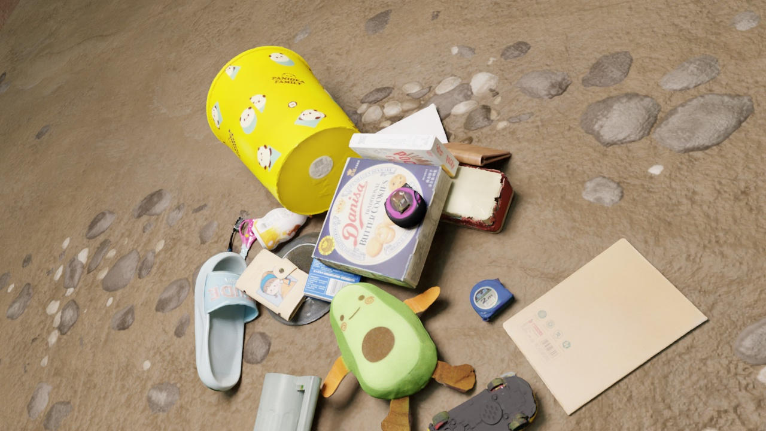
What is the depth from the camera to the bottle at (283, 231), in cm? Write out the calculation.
Edges: (259, 243), (307, 216)
Actual span across the view ~ 10.1 cm
Span in the image = sqrt((307 - 259)**2 + (243 - 216)**2) = 55 px
Focal length ~ 550 px
Depth = focal length * actual span / span in the image = 550 * 10.1 / 55 = 101.0 cm
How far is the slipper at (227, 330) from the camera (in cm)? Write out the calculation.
Edges: (226, 252), (226, 390)
Actual span across the view ~ 23.7 cm
Span in the image = 390 - 252 = 138 px
Depth = focal length * actual span / span in the image = 550 * 23.7 / 138 = 94.5 cm
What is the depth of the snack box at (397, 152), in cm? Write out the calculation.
Edges: (350, 138), (458, 162)
Actual span across the view ~ 17.3 cm
Span in the image = sqrt((458 - 350)**2 + (162 - 138)**2) = 111 px
Depth = focal length * actual span / span in the image = 550 * 17.3 / 111 = 85.7 cm
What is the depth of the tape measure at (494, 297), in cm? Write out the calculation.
Edges: (474, 310), (503, 284)
Actual span across the view ~ 5.5 cm
Span in the image = sqrt((503 - 474)**2 + (310 - 284)**2) = 39 px
Depth = focal length * actual span / span in the image = 550 * 5.5 / 39 = 77.6 cm
